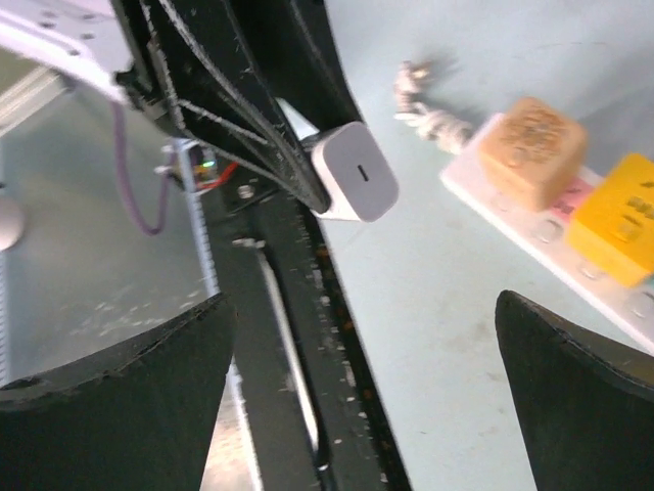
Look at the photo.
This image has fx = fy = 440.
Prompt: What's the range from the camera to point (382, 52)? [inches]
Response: 18.6 inches

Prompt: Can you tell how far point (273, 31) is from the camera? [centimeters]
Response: 18.1 centimeters

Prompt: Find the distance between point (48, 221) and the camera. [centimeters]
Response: 66.4 centimeters

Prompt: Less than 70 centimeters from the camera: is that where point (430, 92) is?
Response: Yes

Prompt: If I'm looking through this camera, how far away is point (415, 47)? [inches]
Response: 18.0 inches

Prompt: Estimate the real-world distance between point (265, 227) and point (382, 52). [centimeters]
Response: 22.9 centimeters

